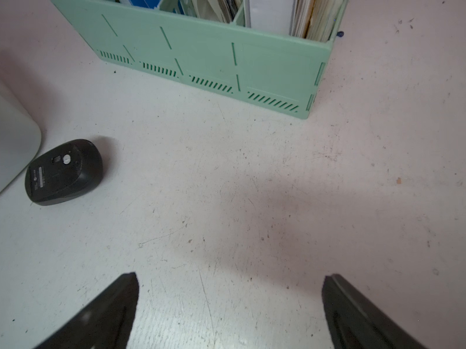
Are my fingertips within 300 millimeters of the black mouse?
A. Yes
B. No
A
